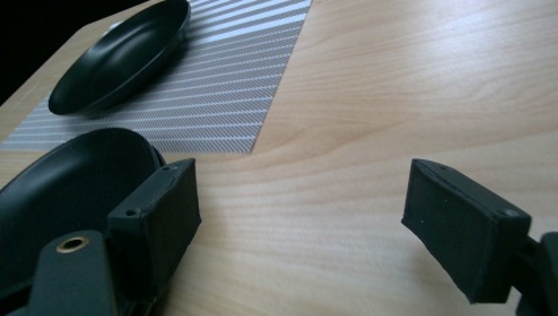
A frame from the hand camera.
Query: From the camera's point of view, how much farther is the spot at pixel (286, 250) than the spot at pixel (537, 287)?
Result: 88 mm
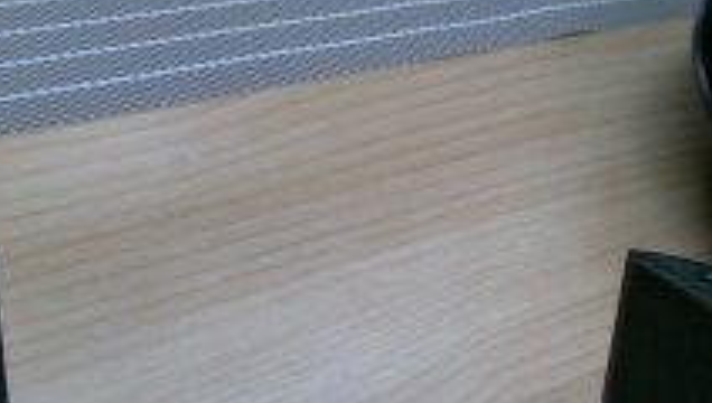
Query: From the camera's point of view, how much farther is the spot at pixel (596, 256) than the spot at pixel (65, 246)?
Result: 40 mm
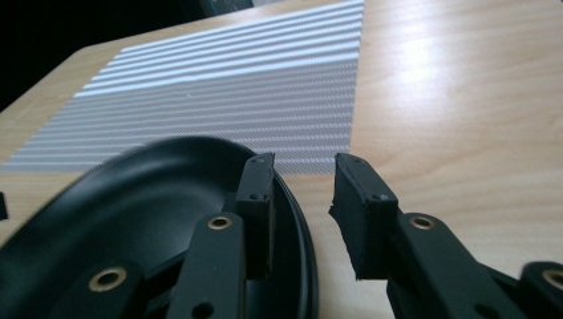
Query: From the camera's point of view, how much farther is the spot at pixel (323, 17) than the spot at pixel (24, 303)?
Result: 203 mm
